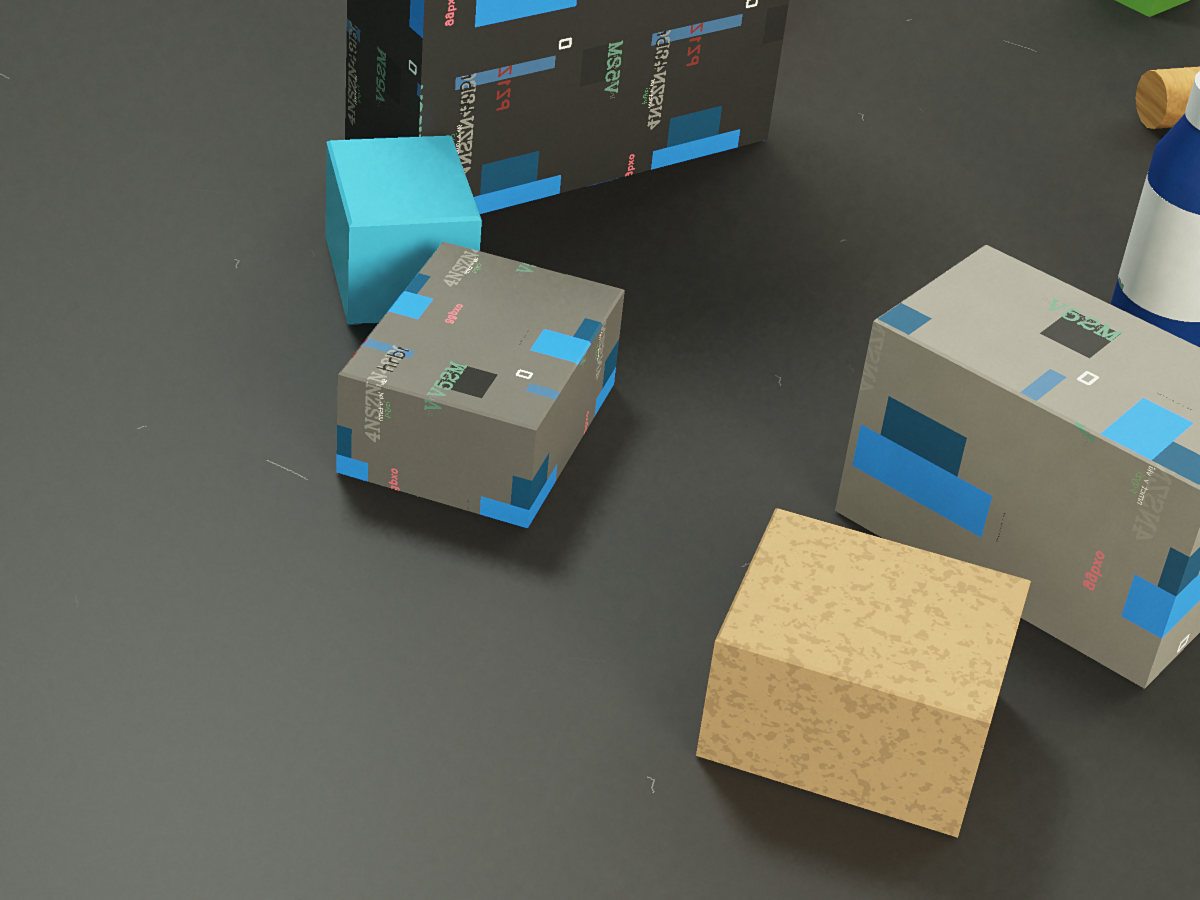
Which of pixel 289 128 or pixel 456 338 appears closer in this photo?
pixel 456 338

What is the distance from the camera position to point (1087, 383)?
62.4cm

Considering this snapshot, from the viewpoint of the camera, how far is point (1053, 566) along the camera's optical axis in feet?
2.089

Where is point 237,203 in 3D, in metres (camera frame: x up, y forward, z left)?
(0.093, 0.803, 0.137)

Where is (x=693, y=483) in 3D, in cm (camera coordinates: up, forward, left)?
(-1.1, 69.3, -3.1)

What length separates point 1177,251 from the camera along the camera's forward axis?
754mm

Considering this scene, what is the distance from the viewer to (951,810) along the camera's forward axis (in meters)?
0.575

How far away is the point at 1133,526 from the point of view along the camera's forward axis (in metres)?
0.610

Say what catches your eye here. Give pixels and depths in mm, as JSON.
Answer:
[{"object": "block", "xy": [392, 215], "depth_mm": 726}]

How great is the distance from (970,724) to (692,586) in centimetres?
12.3

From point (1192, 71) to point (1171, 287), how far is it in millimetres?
182

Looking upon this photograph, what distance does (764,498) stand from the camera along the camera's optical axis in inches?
27.19

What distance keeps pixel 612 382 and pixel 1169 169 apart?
20.9 cm

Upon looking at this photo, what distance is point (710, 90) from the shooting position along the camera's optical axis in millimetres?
841

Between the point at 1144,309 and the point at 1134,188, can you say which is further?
the point at 1134,188

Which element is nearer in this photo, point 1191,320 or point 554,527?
point 554,527

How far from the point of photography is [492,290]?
0.699 m
